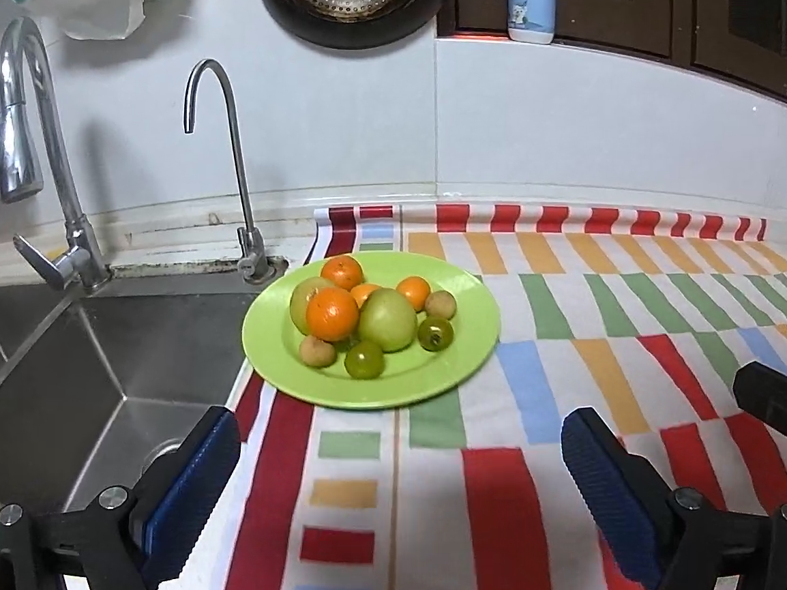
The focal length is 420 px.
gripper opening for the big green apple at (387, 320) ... 0.048 m
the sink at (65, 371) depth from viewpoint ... 0.437 m
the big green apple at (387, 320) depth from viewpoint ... 0.317 m
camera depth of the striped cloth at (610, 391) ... 0.291 m
